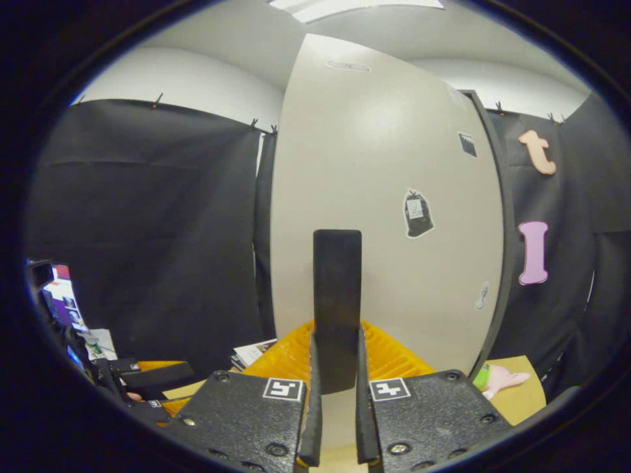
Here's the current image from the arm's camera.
I need to know: is pixel [390, 155] over 0.4 m from the camera? Reply YES or NO.
=> NO.
distance from camera to pixel [232, 128] (meters)? Number only.
=> 0.963
Which object lies further away from the lens, the cabinet door at pixel [374, 217] or the door handle at pixel [337, 308]?
=> cabinet door
